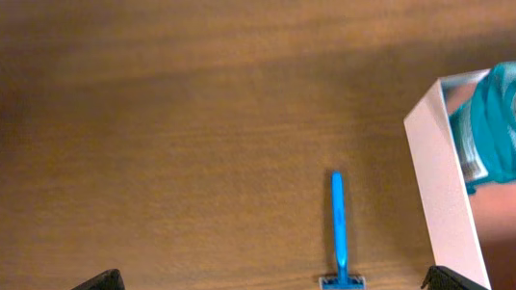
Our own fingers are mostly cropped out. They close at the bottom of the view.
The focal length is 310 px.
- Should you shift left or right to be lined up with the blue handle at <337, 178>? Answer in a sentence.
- Relative to my fingers, the blue handle at <337, 178> is on my right.
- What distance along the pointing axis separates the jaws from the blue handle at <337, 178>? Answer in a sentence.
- The axial distance from the jaws to the blue handle at <337, 178> is 212 mm.
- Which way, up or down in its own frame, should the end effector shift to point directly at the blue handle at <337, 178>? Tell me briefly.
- Move down.
